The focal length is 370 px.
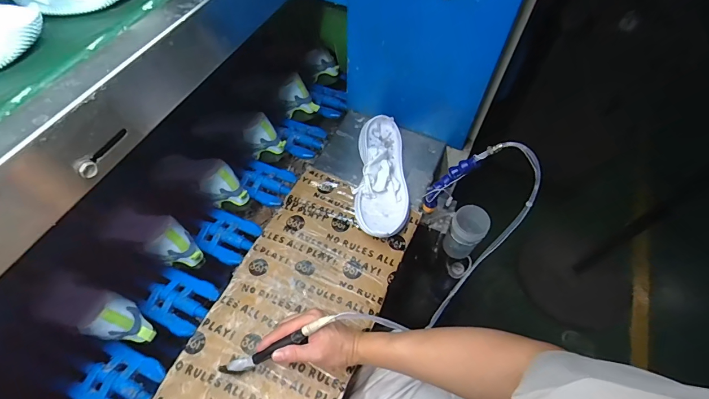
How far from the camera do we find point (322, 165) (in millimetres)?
775

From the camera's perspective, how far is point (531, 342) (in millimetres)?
418

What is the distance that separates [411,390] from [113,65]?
573mm

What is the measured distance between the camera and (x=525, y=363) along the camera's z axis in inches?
16.14

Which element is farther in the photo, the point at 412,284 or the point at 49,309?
the point at 412,284

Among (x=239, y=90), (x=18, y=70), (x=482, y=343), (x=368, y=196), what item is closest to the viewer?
(x=18, y=70)

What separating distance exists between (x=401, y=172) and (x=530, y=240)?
107.8 cm

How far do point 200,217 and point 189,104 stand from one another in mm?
266

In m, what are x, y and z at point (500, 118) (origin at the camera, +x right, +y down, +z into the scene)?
(0.617, -0.341, 1.557)

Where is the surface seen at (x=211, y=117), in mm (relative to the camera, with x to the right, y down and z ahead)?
(-326, -186, 842)

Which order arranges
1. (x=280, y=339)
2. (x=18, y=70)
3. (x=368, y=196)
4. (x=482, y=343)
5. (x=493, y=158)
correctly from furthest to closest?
(x=493, y=158)
(x=368, y=196)
(x=280, y=339)
(x=482, y=343)
(x=18, y=70)

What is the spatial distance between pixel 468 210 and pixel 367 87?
34.3cm

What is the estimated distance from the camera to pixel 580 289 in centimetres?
154.1

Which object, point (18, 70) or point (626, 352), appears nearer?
point (18, 70)

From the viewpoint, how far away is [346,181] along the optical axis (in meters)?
0.742

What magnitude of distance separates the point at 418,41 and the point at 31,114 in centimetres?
57.3

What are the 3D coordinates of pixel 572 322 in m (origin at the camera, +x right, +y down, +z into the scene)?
(0.941, 0.531, 1.597)

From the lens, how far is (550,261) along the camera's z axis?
61.19 inches

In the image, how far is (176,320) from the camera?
2.067 feet

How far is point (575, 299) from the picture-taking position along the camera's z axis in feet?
5.135

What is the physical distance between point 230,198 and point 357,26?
1.313 feet

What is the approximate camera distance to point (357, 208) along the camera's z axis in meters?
0.686

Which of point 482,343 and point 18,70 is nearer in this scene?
point 18,70
